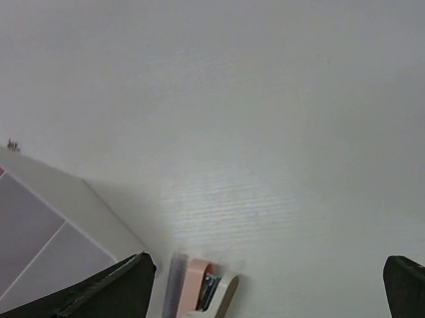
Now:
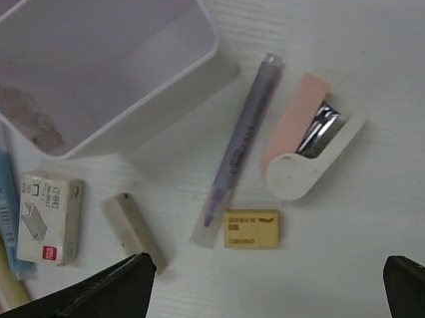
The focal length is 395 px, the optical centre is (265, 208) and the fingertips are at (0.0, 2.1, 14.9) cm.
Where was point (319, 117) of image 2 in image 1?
[206, 283]
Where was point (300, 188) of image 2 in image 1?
out of view
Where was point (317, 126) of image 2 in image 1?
[205, 289]
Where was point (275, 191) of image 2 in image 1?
out of view
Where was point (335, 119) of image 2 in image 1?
[214, 282]
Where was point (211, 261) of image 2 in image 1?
out of view
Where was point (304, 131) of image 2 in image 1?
[198, 294]
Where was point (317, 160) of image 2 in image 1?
[208, 311]
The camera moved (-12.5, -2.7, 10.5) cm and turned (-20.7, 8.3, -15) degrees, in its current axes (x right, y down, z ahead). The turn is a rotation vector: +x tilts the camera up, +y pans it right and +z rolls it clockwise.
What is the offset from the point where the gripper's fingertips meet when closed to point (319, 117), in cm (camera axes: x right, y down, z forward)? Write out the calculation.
Match in image 1: (206, 283)
Lens distortion: small
With the camera's turn undone = (206, 283) rotated by (20.7, -8.3, 15) degrees = (146, 114)
Disparity in x = 146 - 319 = -173 px
Pixels from centre = 146 - 265 = -119 px
Depth = (focal length · move right - pixels from centre · move ahead) / disparity = (395 · (-12.5) - (-119) · 10.5) / (-173) = (-4937.5 - (-1249.5)) / (-173) = -3688 / (-173) = 21.3 cm
Right of the camera = (x - centre x) · depth / focal length = (319 - 265) · 21.3 / 395 = 2.9 cm
Down from the camera = (y - centre y) · depth / focal length = (117 - 208) · 21.3 / 395 = -4.9 cm
From the fingertips = (right, down, depth) - fingertips = (2.9, -4.9, 21.3) - (0.0, 2.1, 14.9) = (2.9, -7.0, 6.4) cm
Between the fingers? no
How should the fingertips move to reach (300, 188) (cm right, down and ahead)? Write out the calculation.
Match in image 1: out of view, so can't triangulate
Estimated depth ≈ 21.2 cm
Right of the camera = (x - centre x) · depth / focal length = (300 - 265) · 21.2 / 395 = 1.9 cm
Down from the camera = (y - centre y) · depth / focal length = (188 - 208) · 21.2 / 395 = -1.1 cm
From the fingertips = (right, down, depth) - fingertips = (1.9, -1.1, 21.2) - (0.0, 2.1, 14.9) = (1.9, -3.2, 6.3) cm
Between the fingers? no
